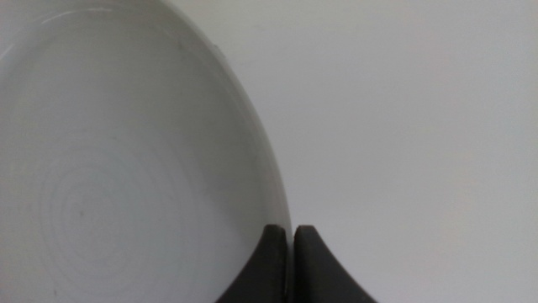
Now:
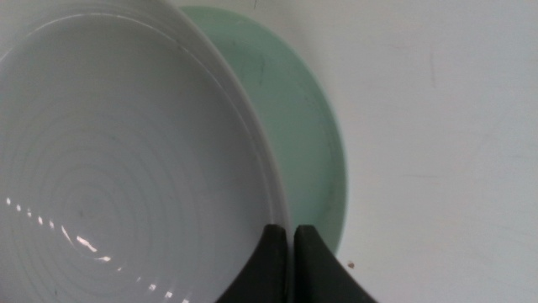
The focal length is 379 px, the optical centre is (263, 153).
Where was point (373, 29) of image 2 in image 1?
out of view
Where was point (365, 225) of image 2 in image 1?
out of view
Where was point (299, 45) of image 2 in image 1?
out of view
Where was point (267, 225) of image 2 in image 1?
on the gripper
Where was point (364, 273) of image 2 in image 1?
out of view
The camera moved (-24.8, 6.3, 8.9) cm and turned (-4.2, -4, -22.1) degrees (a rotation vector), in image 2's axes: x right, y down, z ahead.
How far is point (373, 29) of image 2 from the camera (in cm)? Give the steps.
In image 1: out of view, so can't triangulate
Depth ≈ 19.0 cm
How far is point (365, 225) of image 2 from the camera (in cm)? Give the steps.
In image 1: out of view, so can't triangulate
Depth ≈ 18.9 cm
